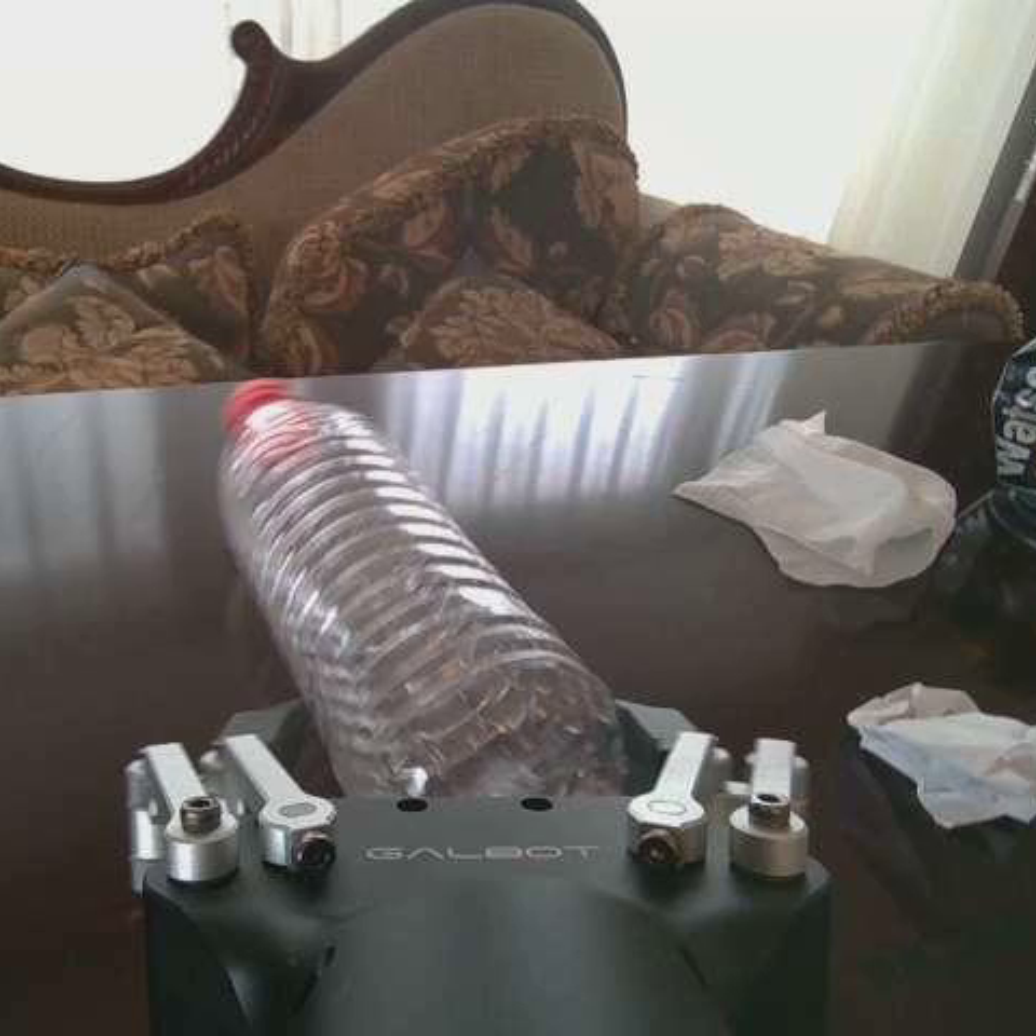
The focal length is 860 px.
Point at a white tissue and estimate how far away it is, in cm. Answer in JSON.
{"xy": [842, 512], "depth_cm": 33.7}
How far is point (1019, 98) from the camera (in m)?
1.737
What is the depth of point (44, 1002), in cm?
17.8
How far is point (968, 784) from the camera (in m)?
0.220
